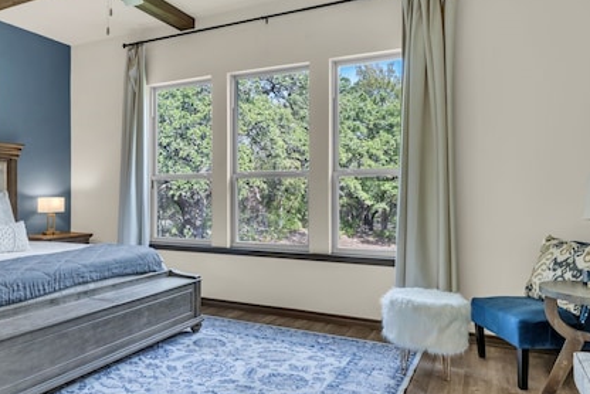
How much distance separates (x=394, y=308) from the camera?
9.74 feet

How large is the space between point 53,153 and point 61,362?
10.6 feet

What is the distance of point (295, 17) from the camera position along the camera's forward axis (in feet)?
13.9

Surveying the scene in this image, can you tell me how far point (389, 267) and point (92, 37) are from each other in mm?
3961

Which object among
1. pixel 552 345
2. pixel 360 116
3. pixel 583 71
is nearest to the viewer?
pixel 552 345

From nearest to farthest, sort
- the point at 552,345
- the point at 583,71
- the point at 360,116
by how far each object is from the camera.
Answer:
the point at 552,345 → the point at 583,71 → the point at 360,116

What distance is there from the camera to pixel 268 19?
14.2ft

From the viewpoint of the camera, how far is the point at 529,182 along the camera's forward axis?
360cm

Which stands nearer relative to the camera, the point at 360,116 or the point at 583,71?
the point at 583,71

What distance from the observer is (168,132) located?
16.2 feet

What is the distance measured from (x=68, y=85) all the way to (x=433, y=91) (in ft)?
13.3

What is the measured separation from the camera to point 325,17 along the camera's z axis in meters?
4.15

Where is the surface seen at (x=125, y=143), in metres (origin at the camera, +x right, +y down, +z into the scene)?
(-1.81, -0.57, 4.86)

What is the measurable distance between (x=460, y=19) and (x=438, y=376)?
2.57 m

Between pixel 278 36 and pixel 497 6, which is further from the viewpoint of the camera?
pixel 278 36

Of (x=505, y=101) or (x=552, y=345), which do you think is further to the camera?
(x=505, y=101)

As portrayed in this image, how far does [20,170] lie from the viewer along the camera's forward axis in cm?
468

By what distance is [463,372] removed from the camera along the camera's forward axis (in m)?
3.17

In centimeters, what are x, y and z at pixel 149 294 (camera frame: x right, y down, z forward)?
(-101, 67, 321)

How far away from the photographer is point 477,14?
3.69 meters

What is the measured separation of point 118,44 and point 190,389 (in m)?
3.91

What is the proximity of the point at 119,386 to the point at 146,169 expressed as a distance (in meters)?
2.64

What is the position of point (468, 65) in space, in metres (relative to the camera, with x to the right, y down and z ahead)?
(1.29, -1.00, 3.73)
